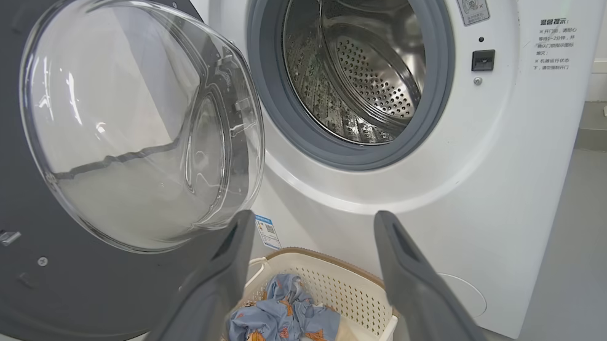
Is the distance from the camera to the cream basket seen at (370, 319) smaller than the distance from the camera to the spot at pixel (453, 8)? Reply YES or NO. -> NO
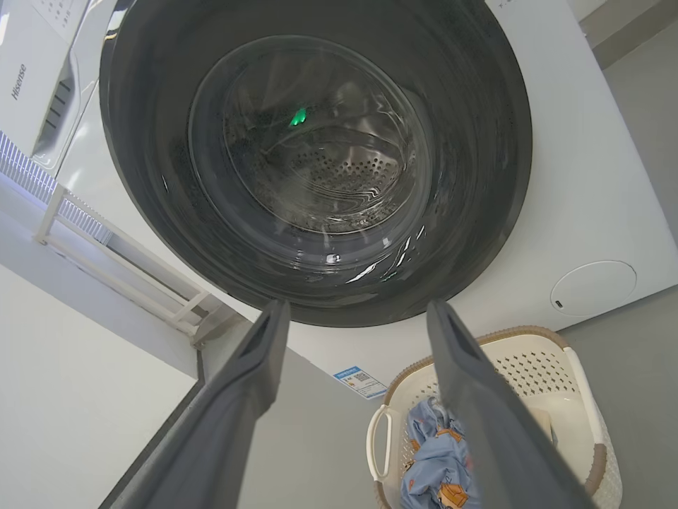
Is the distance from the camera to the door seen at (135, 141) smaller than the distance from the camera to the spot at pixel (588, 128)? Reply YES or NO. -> NO
